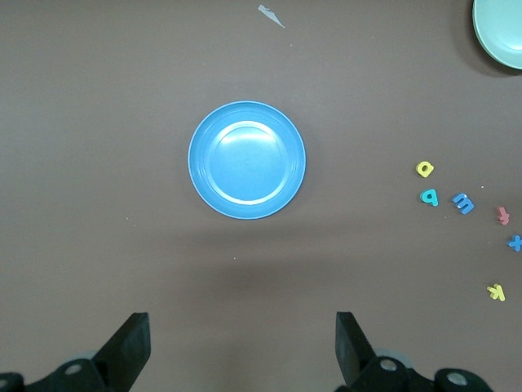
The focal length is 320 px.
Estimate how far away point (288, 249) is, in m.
0.578
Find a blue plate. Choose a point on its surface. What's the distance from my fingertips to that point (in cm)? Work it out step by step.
Where the fingertips would meet: at (243, 319), depth ≈ 16.4 cm
Blue plate: at (247, 157), depth ≈ 54.9 cm
Ahead = object depth − fingertip depth = 54.9 − 16.4 = 38.5 cm
Right of the fingertips ≈ -1.7 cm
Down from the fingertips ≈ -13.6 cm
Total distance = √(ahead² + right² + down²) = √(38.5² + (-1.7)² + (-13.6)²) = 40.9 cm
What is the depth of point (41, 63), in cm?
53.4
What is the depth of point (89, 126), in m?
0.548
